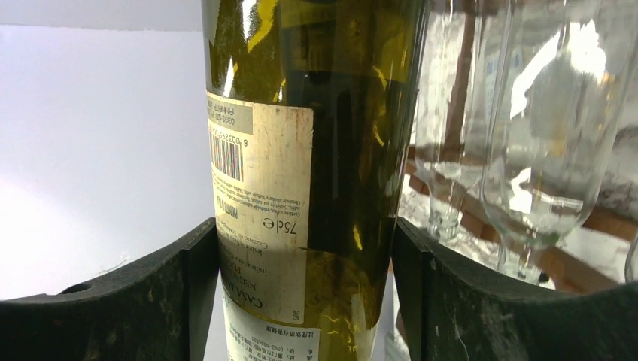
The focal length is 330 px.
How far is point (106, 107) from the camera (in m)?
0.653
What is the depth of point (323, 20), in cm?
8.1
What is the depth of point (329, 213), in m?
0.100
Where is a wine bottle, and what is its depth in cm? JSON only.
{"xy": [313, 60], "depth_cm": 8.5}
